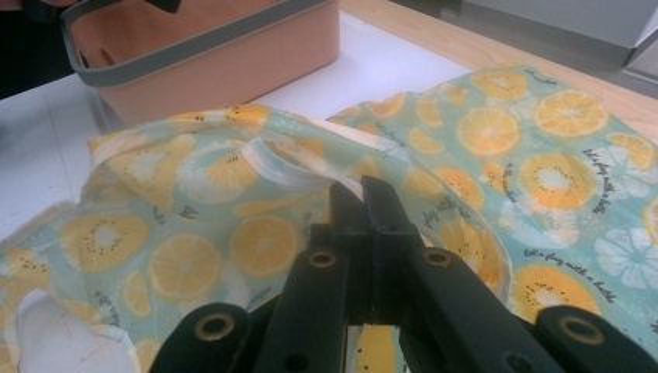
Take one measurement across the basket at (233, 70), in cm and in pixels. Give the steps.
Actual size ≈ 24.3 cm
Edge pixels: (70, 62), (328, 62)
Size in pixels = 328 − 70 = 258 px
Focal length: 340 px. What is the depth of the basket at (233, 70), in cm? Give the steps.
Distance from the camera = focal length × actual size ÷ size in pixels = 340 × 24.3 ÷ 258 = 32.0 cm
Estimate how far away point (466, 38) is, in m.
0.423
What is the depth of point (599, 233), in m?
0.213
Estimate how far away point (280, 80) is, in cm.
36.5
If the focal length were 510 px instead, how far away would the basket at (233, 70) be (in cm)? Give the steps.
Distance from the camera = focal length × actual size ÷ size in pixels = 510 × 24.3 ÷ 258 = 48.0 cm
